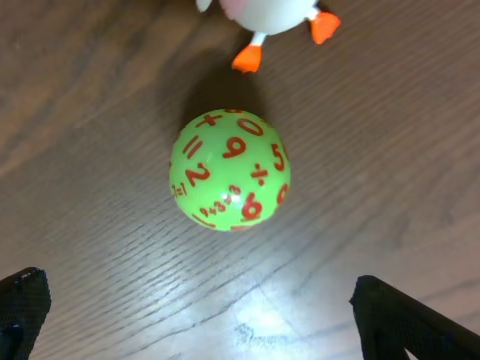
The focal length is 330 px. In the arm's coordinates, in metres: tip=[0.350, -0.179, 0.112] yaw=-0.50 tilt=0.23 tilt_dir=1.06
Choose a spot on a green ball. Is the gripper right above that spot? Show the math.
Green ball: pixel (228, 160)
Spot straight below the gripper: (198, 221)
Offset right in the picture ≈ 0.014 m
Offset up in the picture ≈ 0.031 m
Picture right, in the arm's axes = (cos(yaw), sin(yaw)) = (cos(-0.50), sin(-0.50)) = (0.878, -0.479)
Picture up, in the arm's axes = (-sin(yaw), cos(yaw)) = (0.479, 0.878)
Move = offset right × picture right + offset up × picture up = 0.014 × (0.878, -0.479) + 0.031 × (0.479, 0.878) = (0.027, 0.021) m
Target = tip + move = (0.350, -0.179) + (0.027, 0.021) = (0.377, -0.158) m
Distance to move = √(0.027² + 0.021²) = 0.034 m
Lined up (within 0.02 m)? 0.034 ≥ 0.02, so no
